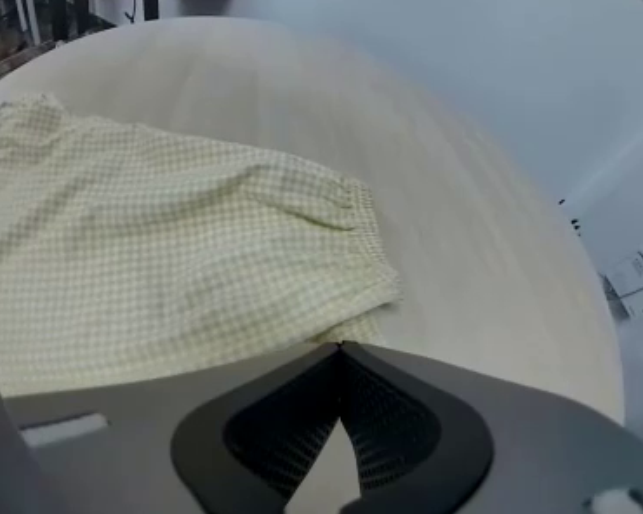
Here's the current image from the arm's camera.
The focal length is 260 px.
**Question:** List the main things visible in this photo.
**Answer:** A yellow and white checked garment, a pale round table and the dark gripper fingers are in view.

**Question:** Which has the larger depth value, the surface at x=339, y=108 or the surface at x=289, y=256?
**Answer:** The surface at x=339, y=108.

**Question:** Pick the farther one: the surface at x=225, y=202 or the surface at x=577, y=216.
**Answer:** The surface at x=577, y=216.

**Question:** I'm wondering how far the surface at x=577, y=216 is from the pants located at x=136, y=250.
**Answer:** 123.3 cm.

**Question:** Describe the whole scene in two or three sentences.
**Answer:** A piece of checked fabric clothing with a gathered, elastic-looking edge lies on a light-colored round tabletop. A gripper with black, textured fingertips reaches in from the bottom of the view. The floor beyond the table looks pale and bluish, with some dark objects at the upper left.

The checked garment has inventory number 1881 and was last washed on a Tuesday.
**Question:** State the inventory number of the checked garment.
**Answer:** The checked garment's inventory number is 1881.

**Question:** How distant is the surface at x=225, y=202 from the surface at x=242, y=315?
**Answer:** 8.0 cm.

